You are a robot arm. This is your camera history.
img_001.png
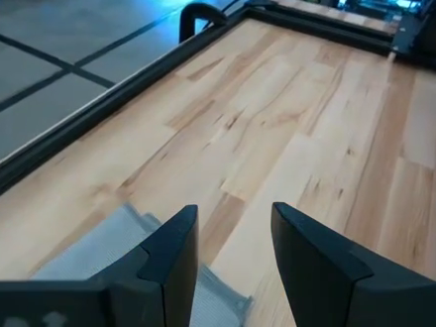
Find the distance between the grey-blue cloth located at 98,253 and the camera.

~27 centimeters

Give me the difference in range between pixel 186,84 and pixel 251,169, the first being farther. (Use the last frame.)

~12 centimeters

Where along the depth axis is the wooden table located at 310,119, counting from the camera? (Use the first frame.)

~47 centimeters

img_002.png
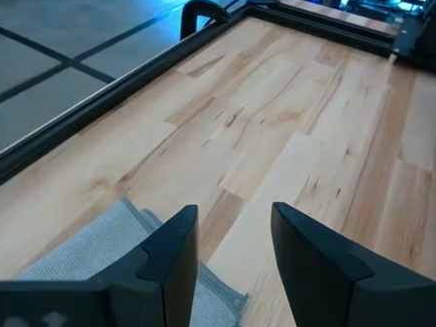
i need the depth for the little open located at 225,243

~31 centimeters

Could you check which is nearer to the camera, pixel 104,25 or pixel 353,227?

pixel 353,227

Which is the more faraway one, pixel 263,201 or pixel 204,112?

pixel 204,112

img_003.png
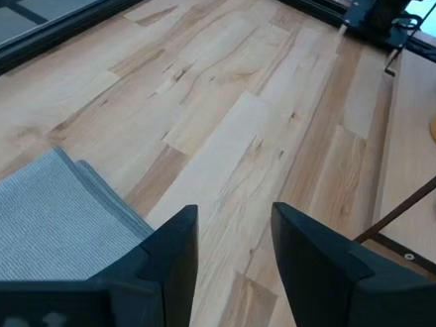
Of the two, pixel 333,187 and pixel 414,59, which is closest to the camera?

pixel 333,187

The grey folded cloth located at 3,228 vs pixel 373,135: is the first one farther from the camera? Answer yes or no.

no

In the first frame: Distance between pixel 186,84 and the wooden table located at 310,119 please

~20 centimeters

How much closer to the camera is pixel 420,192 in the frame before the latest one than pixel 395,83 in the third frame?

8 centimeters

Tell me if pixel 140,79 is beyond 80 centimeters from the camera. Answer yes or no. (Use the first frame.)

no

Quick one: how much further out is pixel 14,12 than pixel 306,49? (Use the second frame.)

~179 centimeters

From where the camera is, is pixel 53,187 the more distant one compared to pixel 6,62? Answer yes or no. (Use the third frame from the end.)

no

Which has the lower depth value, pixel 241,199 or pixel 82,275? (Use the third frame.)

pixel 82,275

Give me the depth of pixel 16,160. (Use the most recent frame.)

~28 centimeters

